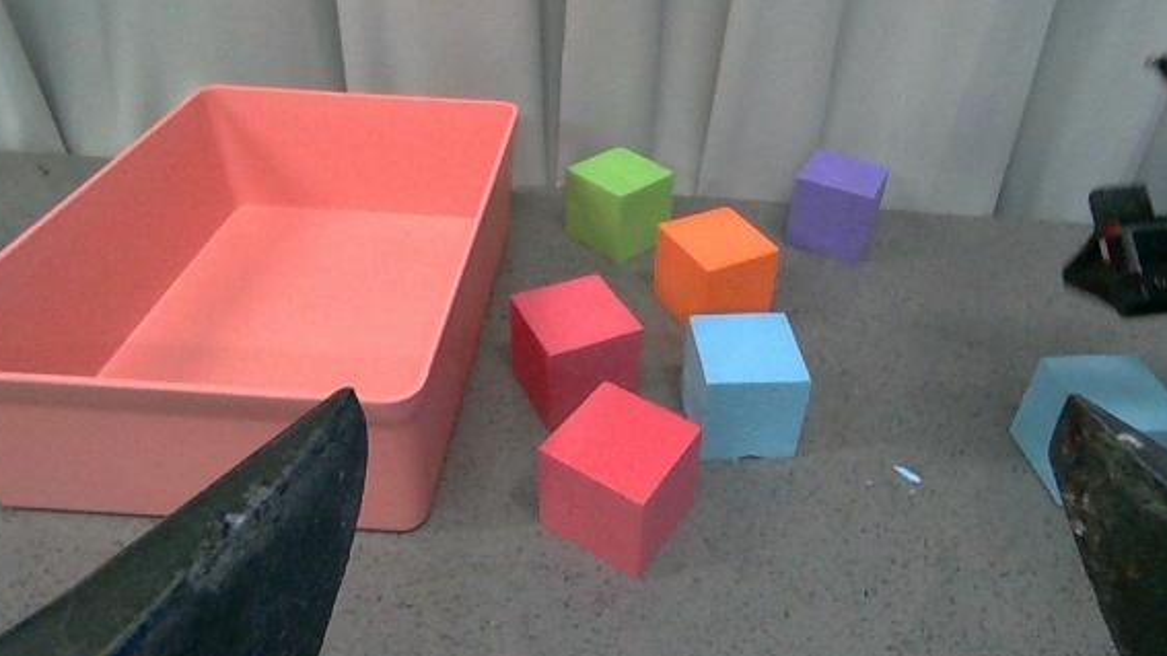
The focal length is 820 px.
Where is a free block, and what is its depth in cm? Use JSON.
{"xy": [620, 465], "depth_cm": 38.8}
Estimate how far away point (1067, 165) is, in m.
0.708
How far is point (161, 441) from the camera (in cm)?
37.5
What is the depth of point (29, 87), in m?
0.716
